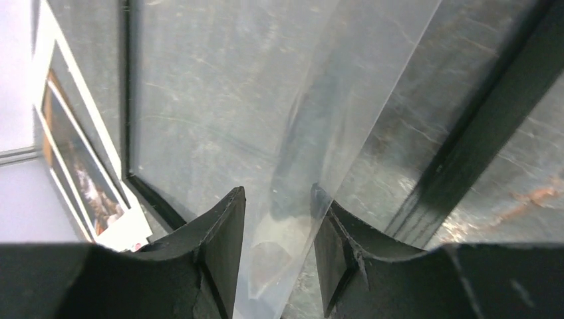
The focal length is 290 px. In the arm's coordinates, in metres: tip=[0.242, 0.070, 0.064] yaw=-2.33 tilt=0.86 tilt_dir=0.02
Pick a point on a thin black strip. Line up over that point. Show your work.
Thin black strip: pixel (527, 70)
Spot straight below the gripper: (332, 164)
Gap right in the picture ≈ 0.089 m
Gap up in the picture ≈ 0.061 m
Picture right, in the arm's axes = (cos(yaw), sin(yaw)) = (cos(-2.33), sin(-2.33)) = (-0.688, -0.725)
Picture up, in the arm's axes = (-sin(yaw), cos(yaw)) = (0.725, -0.688)
Move = gap right × picture right + gap up × picture up = 0.089 × (-0.688, -0.725) + 0.061 × (0.725, -0.688) = (-0.017, -0.106) m
New position = tip + move = (0.242, 0.070) + (-0.017, -0.106) = (0.225, -0.036) m
Length of the move = √((-0.017)² + (-0.106)²) = 0.107 m
Lined up before moving (within 0.02 m)? 0.107 ≥ 0.02, so no
